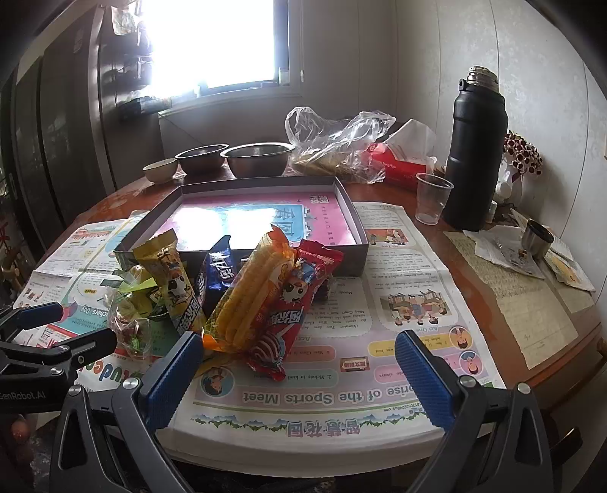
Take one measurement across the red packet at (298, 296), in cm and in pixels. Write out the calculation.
Physical size ≈ 10.7 cm
Endpoints: (261, 372), (323, 246)
Apparent size = √((323 - 261)² + (372 - 246)²) = 140 px
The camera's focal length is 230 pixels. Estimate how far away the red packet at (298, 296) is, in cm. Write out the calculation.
Depth = focal length · physical size / apparent size = 230 · 10.7 / 140 = 17.6 cm
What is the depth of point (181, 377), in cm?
8.0
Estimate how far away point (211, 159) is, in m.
0.559
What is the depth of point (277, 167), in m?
0.472
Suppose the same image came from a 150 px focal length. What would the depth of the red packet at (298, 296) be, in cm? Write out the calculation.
Depth = focal length · physical size / apparent size = 150 · 10.7 / 140 = 11.5 cm
